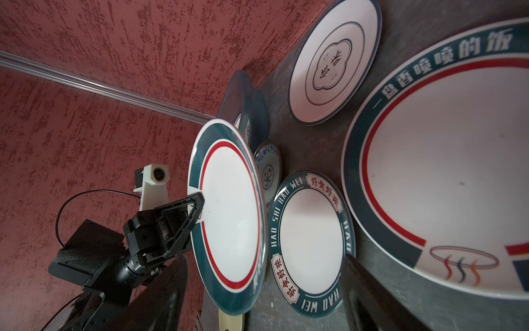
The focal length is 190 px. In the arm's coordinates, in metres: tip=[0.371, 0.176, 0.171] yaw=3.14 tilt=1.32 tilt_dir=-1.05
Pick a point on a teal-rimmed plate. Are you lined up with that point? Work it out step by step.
Teal-rimmed plate: pixel (228, 236)
Going straight down, the gripper lands at: (409, 268)
Gap right in the image ≈ -0.117 m
Gap up in the image ≈ 0.033 m
Image right, in the arm's axes = (cos(yaw), sin(yaw)) = (cos(3.14), sin(3.14)) = (-1.000, 0.002)
Image up, in the arm's axes = (-sin(yaw), cos(yaw)) = (-0.002, -1.000)
Move = gap right × image right + gap up × image up = -0.117 × (-1.000, 0.002) + 0.033 × (-0.002, -1.000) = (0.117, -0.033) m
Goal = tip + move = (0.371, 0.176) + (0.117, -0.033) = (0.488, 0.143) m
Distance to move = √(0.117² + (-0.033)²) = 0.122 m
Lined up (within 0.02 m)? 0.122 ≥ 0.02, so no
